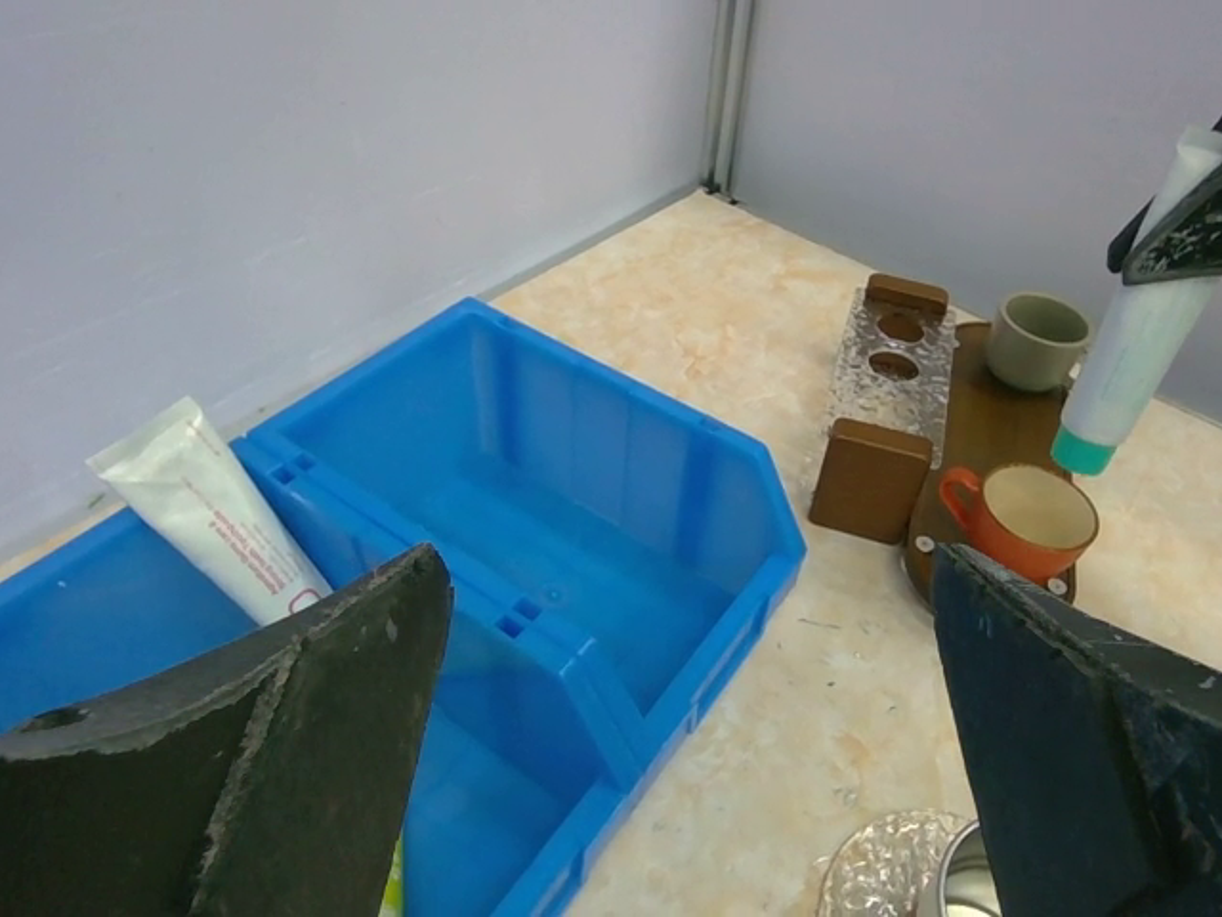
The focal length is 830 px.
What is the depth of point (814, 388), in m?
0.633
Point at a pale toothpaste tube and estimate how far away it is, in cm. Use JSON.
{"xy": [172, 469], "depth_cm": 35.0}
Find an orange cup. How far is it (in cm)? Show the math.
Pixel: (1028, 520)
Edges: (948, 470), (1082, 551)
Size in the image = √((1082 - 948)² + (551 - 470)²) = 157 px
True size ≈ 8.2 cm
Distance = focal length × true size / size in the image = 830 × 8.2 / 157 = 43.4 cm
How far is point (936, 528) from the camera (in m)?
0.500
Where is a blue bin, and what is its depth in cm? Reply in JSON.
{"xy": [600, 507], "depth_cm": 50.8}
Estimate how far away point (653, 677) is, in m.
0.440
